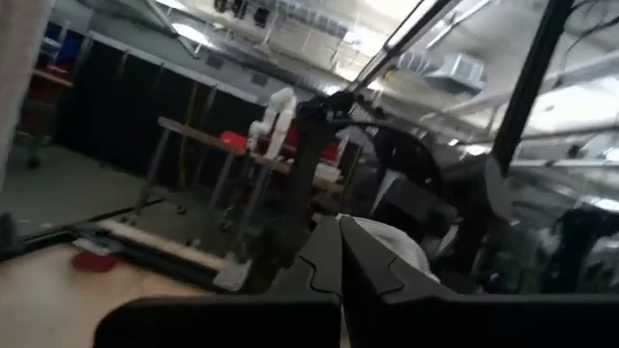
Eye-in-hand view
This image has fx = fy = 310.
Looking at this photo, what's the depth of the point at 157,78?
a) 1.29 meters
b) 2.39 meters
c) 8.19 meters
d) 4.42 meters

d)

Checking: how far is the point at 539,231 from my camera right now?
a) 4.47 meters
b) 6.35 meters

a)

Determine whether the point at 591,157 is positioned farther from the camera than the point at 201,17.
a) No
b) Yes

a)

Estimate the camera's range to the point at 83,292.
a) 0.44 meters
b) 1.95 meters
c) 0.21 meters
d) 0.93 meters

a)

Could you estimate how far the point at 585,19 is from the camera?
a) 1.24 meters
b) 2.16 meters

b)

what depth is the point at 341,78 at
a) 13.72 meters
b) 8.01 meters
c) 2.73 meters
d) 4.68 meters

d)

